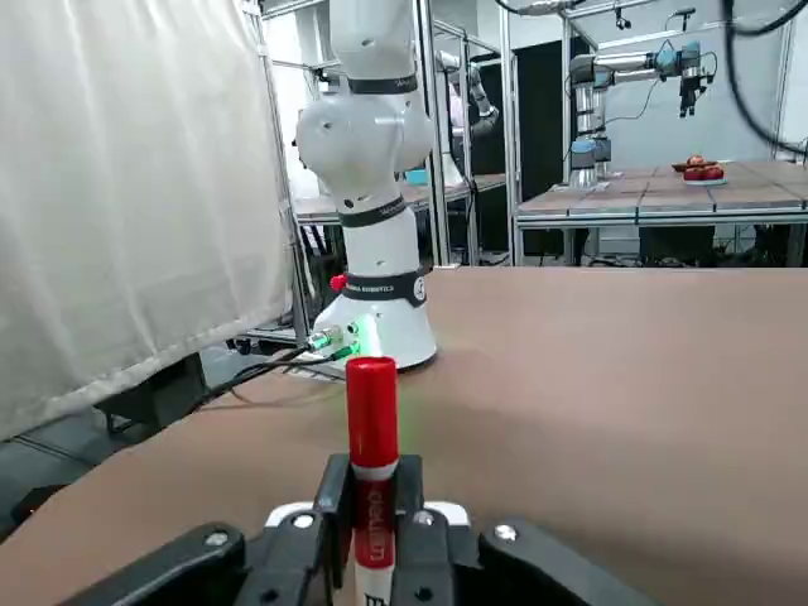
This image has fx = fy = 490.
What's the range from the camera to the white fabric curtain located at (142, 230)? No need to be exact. 127 centimeters from the camera.
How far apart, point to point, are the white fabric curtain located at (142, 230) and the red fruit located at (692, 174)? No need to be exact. The distance is about 226 centimeters.
